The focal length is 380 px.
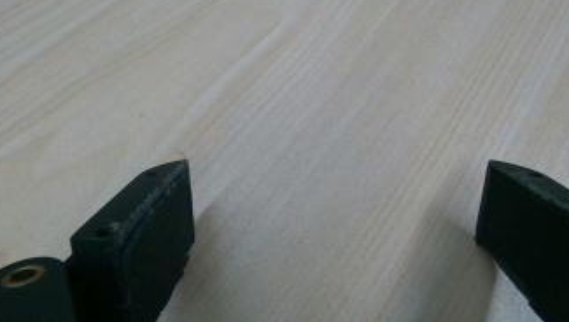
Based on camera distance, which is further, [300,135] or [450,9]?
[450,9]

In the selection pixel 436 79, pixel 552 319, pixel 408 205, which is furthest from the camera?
pixel 436 79

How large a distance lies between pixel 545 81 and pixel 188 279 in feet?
0.428

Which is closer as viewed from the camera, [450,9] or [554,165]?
[554,165]

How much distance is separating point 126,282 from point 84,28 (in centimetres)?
11.8

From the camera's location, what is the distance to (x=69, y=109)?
0.128 metres

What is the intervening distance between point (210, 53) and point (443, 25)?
8.7 centimetres

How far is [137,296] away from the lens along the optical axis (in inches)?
2.64

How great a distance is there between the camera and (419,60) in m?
0.131

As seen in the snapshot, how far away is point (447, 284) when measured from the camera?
3.76 inches

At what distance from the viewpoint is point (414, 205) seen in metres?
0.106

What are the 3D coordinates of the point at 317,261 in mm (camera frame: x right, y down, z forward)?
(9, 27, 100)

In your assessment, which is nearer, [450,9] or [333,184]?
[333,184]

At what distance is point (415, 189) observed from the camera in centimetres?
10.8

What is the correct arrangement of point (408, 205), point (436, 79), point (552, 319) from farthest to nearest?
point (436, 79), point (408, 205), point (552, 319)

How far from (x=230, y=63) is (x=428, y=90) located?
6.8cm

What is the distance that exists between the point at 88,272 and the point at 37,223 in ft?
0.193

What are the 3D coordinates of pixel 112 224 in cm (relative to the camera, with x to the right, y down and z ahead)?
(-2.9, 1.1, 6.5)

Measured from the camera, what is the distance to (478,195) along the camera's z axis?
0.107m

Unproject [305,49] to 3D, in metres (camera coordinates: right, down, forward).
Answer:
(0.008, -0.040, 0.136)

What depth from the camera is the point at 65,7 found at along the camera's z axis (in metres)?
0.152

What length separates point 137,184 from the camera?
7.9 cm

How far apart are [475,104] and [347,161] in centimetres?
4.8
